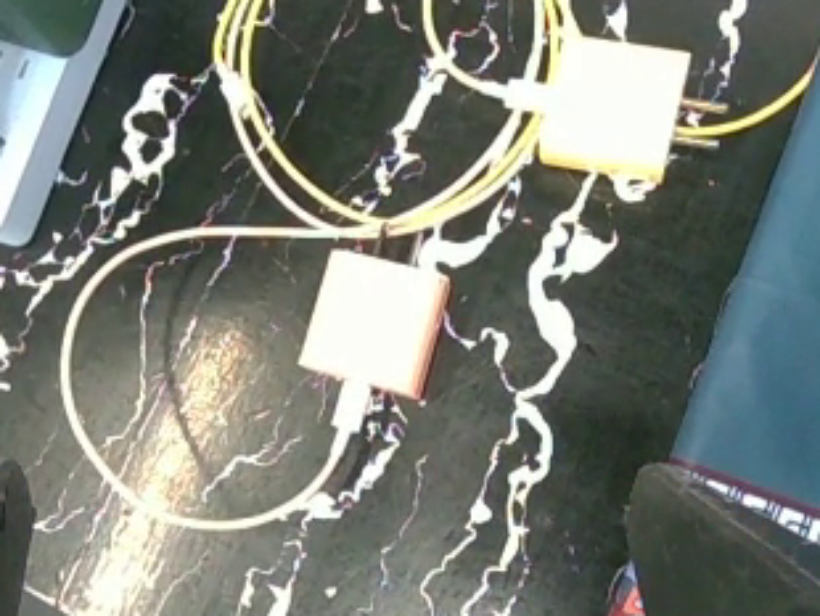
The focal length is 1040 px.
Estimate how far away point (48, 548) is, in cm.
39.2
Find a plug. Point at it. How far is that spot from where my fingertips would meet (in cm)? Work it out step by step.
Where the fingertips would meet: at (326, 485), depth ≈ 14.9 cm
Plug: at (371, 337), depth ≈ 34.9 cm
Ahead = object depth - fingertip depth = 34.9 - 14.9 = 20.0 cm
Right of the fingertips ≈ 1.3 cm
Down from the fingertips ≈ -2.4 cm
Total distance = √(ahead² + right² + down²) = √(20.0² + 1.3² + (-2.4)²) = 20.2 cm
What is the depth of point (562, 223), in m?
0.367
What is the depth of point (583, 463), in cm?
35.4
